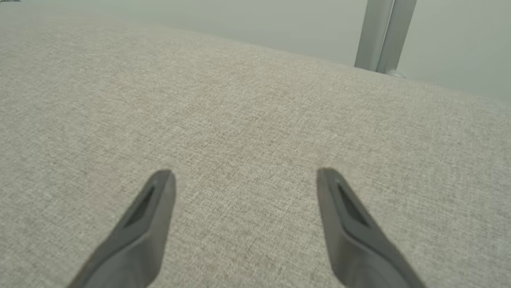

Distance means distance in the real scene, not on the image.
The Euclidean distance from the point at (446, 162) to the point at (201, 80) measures 6.9 in.
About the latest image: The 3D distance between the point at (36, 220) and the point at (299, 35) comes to 23.0 in.
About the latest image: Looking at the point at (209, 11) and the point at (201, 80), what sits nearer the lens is the point at (201, 80).
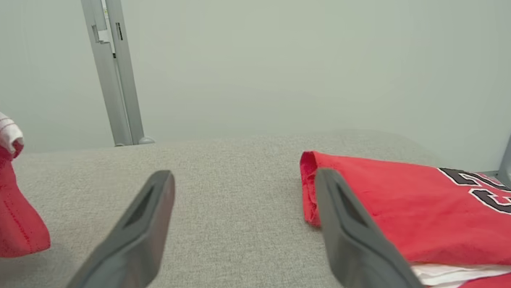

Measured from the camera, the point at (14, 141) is 8.7 in away.
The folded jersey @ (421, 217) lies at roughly 12.2 in from the camera.
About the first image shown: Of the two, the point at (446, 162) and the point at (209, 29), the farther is the point at (209, 29).
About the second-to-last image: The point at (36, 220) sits 6.2 in from the camera.
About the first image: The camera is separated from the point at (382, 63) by 24.8 in.
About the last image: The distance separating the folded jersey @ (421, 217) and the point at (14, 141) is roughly 12.4 in.
